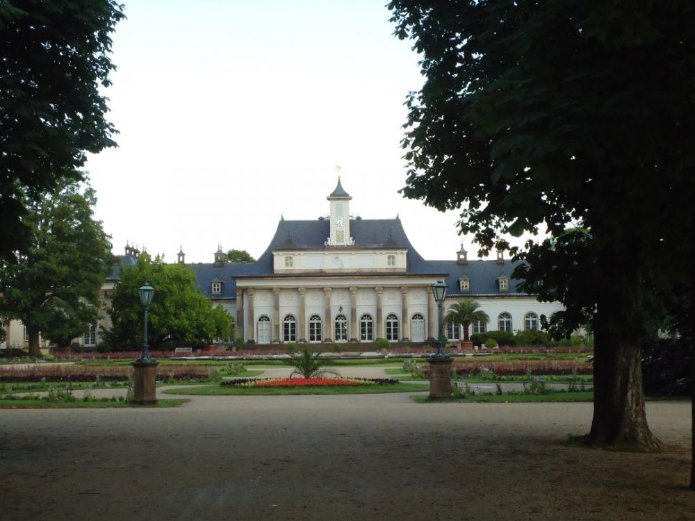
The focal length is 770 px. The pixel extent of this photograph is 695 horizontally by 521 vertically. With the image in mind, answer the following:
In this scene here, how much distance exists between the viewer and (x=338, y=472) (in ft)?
29.6

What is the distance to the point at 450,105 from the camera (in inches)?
426

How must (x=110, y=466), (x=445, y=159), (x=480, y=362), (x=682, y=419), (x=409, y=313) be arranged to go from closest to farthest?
1. (x=110, y=466)
2. (x=445, y=159)
3. (x=682, y=419)
4. (x=480, y=362)
5. (x=409, y=313)

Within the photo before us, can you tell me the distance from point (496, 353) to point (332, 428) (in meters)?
37.1

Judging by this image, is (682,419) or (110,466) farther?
(682,419)

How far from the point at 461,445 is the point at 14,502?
20.1ft

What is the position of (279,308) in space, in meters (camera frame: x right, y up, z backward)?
(-6.11, -4.36, -69.44)

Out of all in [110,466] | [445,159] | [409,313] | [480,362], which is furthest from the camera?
[409,313]

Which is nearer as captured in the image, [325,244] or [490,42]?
[490,42]

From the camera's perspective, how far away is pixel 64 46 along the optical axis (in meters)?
11.0

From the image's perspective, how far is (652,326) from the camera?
10258mm

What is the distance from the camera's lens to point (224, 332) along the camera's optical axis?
58.6m

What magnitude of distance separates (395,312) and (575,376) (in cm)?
4286

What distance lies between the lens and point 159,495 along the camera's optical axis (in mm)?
7781

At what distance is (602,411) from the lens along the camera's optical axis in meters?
10.8

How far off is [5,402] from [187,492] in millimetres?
13746

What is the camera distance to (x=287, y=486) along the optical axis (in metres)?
8.19

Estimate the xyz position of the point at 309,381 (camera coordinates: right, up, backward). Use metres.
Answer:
(-1.22, -3.89, -24.83)

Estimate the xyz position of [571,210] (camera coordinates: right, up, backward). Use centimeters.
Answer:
(317, 70, -1090)

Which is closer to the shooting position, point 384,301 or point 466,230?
point 466,230

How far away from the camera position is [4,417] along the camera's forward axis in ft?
52.4

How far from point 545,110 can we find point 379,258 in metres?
63.0

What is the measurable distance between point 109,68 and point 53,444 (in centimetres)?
580
